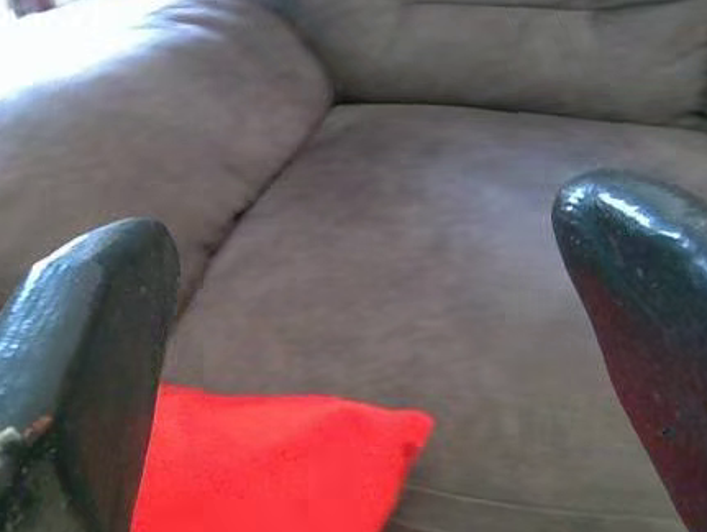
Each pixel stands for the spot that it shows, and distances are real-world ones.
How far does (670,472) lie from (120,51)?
71.9cm

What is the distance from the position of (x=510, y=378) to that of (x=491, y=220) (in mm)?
172

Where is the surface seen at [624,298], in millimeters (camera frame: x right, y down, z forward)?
(34, 4, 85)

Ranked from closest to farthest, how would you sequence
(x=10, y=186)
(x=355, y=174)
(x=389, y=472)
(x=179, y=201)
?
(x=389, y=472), (x=10, y=186), (x=179, y=201), (x=355, y=174)

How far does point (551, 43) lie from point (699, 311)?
0.816m

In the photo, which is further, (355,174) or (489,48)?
(489,48)

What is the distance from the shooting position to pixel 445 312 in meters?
0.548

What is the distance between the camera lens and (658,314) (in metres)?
0.078

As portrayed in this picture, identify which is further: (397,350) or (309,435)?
(397,350)

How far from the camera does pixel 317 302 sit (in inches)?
22.34

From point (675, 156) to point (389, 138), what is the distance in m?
0.317

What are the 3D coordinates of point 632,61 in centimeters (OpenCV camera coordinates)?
(33.2, -24.5, 80.8)

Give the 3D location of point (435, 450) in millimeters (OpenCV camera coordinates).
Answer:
(60, 137, 501)

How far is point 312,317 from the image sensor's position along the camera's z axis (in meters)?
0.558

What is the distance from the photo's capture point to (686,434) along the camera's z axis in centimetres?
7.6

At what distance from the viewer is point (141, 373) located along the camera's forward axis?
0.268ft

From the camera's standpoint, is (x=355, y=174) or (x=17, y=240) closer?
(x=17, y=240)

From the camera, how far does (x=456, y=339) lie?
531 millimetres

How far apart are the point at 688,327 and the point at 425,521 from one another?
1.588ft

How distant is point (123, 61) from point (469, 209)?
1.254 feet

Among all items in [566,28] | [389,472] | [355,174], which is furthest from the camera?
[566,28]

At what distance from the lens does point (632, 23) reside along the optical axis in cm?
79.9

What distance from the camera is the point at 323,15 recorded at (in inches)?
32.98
